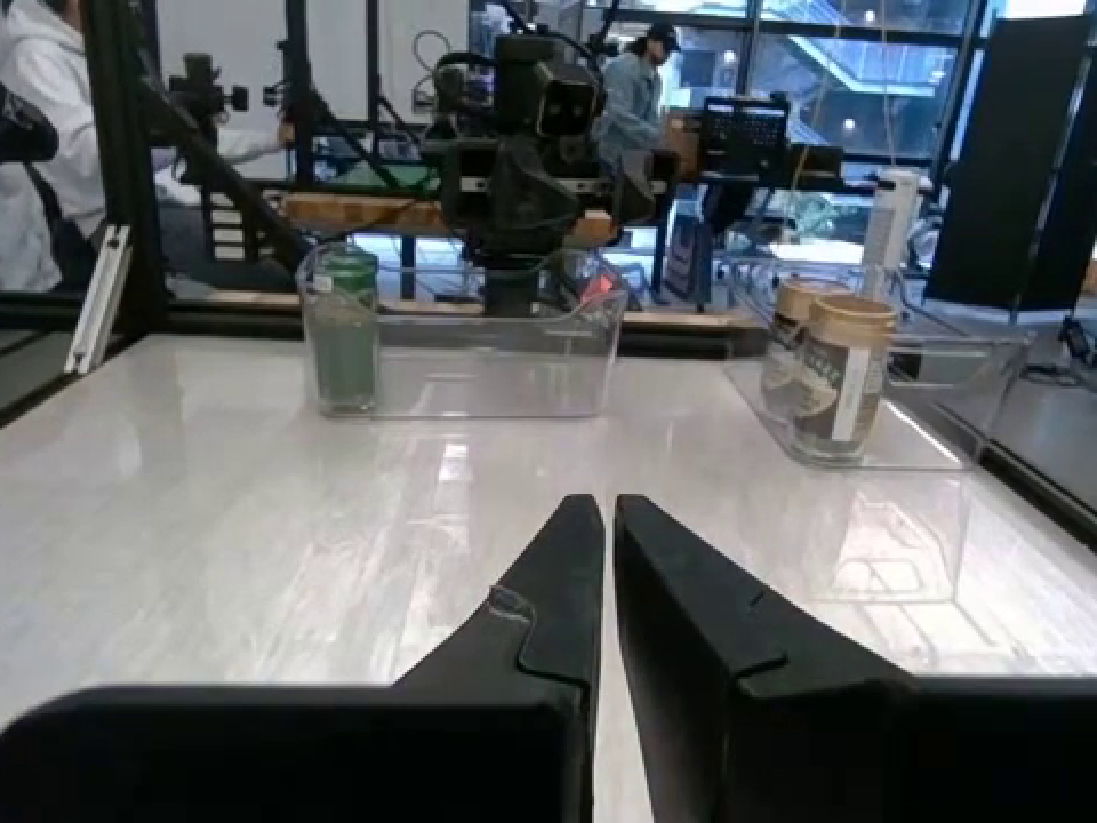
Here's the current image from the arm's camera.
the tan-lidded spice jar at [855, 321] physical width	2.3 inches
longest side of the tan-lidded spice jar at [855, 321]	4.7 inches
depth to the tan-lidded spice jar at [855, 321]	20.1 inches
